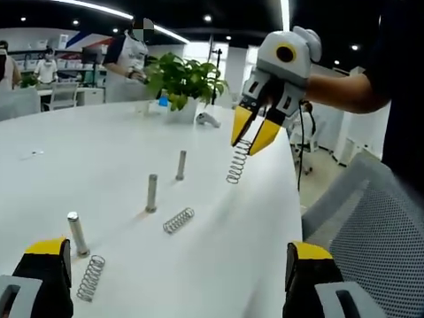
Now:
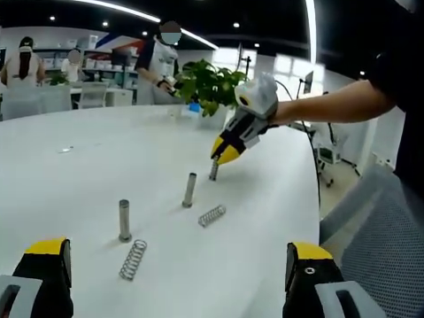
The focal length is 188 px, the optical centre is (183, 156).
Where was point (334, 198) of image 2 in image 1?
[313, 187]
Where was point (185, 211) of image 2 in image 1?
[150, 216]
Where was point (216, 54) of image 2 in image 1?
[187, 48]
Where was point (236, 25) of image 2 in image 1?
[208, 18]
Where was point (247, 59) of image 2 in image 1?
[218, 52]
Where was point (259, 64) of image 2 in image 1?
[231, 56]
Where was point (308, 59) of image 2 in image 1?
hidden
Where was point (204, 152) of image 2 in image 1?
[174, 149]
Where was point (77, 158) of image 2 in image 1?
[39, 164]
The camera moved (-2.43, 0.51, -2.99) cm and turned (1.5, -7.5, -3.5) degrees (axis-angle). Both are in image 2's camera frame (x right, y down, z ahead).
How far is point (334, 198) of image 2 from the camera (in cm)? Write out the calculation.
Match in image 1: (313, 187)
Lens distortion: too large to triangulate
Depth ~ 200.7 cm
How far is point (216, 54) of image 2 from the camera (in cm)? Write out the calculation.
Match in image 1: (187, 48)
Lens distortion: too large to triangulate
Depth ~ 510.1 cm
